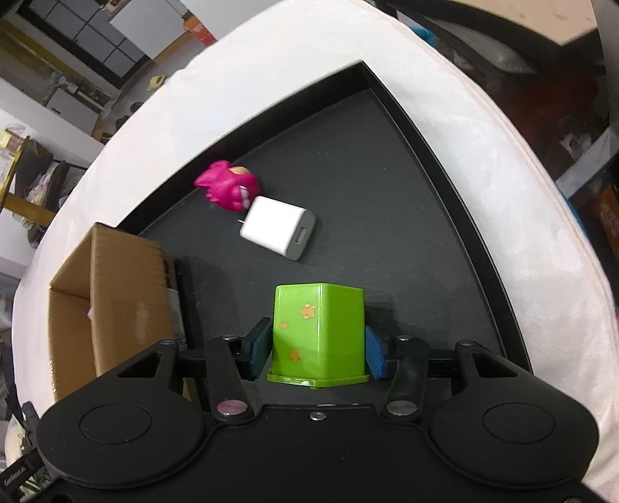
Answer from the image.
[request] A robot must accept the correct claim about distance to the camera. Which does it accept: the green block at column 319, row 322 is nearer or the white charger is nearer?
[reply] The green block is nearer.
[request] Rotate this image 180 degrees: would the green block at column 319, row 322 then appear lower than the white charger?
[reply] No.
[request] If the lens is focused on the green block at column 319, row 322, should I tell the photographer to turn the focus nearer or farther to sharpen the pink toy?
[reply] Farther.
